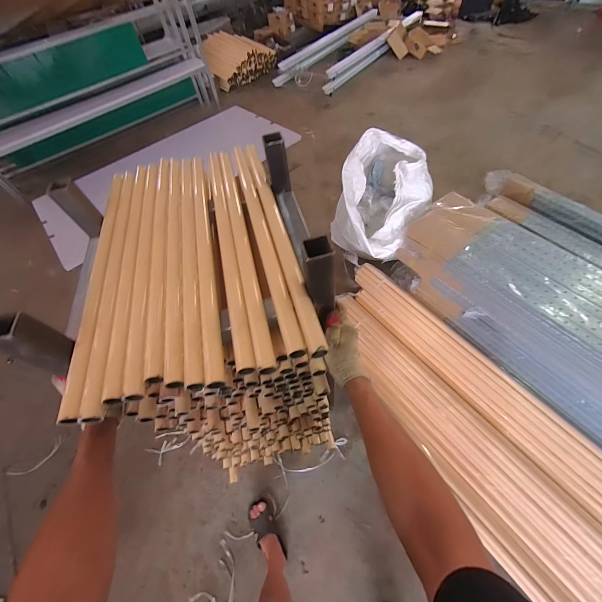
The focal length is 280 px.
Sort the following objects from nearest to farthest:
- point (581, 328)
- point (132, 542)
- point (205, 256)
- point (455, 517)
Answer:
1. point (455, 517)
2. point (205, 256)
3. point (581, 328)
4. point (132, 542)

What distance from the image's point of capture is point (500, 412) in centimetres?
123.0

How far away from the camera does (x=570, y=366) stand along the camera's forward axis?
1029 mm

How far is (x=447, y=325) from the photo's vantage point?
1378mm

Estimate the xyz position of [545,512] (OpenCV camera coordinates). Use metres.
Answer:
(0.922, 0.796, 1.057)

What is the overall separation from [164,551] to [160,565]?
0.042 m

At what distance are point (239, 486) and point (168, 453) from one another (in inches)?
14.50

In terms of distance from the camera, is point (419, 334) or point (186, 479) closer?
point (186, 479)

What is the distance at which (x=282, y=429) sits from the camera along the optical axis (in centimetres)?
83.4

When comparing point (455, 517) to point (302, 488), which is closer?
point (455, 517)

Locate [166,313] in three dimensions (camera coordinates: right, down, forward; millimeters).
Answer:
(-216, 20, 451)

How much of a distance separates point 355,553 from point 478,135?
2.719 m

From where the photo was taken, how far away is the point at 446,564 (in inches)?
10.86

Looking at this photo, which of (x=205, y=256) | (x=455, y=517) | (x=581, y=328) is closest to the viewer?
(x=455, y=517)

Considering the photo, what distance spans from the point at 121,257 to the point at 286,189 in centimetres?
35.9

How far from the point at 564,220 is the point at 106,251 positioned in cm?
230.0

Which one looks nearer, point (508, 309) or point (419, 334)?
point (508, 309)

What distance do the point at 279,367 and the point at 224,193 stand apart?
39.7cm

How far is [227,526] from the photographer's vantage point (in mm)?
1158

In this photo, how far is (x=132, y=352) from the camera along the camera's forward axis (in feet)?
1.381

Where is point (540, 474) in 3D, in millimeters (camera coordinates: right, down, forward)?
(948, 687, 1112)

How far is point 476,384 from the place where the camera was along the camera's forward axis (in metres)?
1.302

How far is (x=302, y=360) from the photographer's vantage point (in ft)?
1.587
